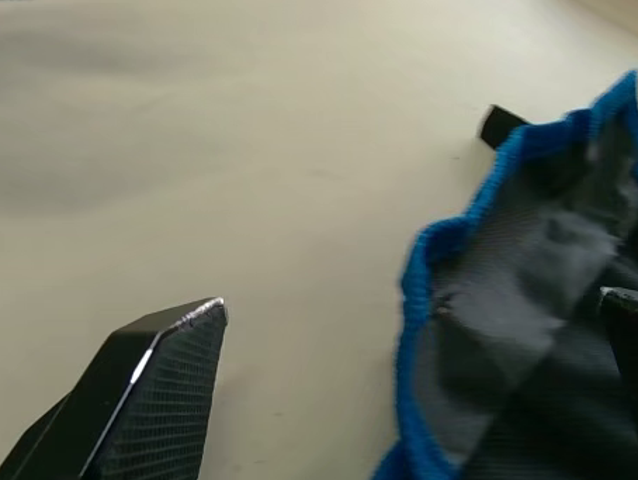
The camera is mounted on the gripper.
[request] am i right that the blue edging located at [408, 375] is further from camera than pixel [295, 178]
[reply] No.
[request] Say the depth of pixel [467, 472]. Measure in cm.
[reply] About 9.5 cm.
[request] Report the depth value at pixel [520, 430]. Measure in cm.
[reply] About 10.2 cm.
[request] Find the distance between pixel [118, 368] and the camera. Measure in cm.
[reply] About 6.9 cm.
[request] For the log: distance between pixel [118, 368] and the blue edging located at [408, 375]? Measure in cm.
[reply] About 5.6 cm.
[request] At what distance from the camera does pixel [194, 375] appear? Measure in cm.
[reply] About 8.7 cm.
